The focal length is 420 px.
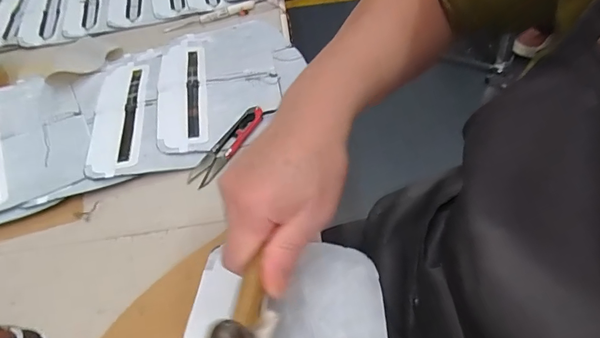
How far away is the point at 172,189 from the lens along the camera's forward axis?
38.3cm

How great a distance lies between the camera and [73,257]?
0.34 m

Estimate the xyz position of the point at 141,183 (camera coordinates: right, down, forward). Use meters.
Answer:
(-0.146, 0.013, 0.389)

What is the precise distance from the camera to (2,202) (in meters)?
0.37

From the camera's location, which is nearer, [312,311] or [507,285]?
[507,285]

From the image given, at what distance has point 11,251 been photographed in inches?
13.77

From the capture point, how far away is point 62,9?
0.63 metres

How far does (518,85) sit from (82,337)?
33.5cm

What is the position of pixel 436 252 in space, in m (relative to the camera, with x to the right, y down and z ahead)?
(0.130, 0.079, 0.400)

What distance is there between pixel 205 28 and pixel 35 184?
30.7 centimetres

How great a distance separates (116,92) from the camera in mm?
479

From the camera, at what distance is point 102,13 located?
0.62 meters

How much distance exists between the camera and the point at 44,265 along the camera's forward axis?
34.0cm

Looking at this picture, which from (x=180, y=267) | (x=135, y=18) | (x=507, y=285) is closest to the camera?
(x=507, y=285)

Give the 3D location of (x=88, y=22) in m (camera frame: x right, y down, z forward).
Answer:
(-0.304, -0.210, 0.607)

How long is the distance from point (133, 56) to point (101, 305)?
336mm

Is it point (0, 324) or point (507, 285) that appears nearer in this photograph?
point (507, 285)

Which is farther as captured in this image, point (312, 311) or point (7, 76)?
point (7, 76)

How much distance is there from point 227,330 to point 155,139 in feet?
0.88

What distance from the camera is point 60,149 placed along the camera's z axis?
0.42 metres

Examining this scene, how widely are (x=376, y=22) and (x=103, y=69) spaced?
0.35 meters

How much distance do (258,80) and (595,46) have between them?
329mm

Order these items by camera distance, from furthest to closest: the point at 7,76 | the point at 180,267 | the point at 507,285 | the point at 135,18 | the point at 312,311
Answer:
the point at 135,18
the point at 7,76
the point at 180,267
the point at 312,311
the point at 507,285
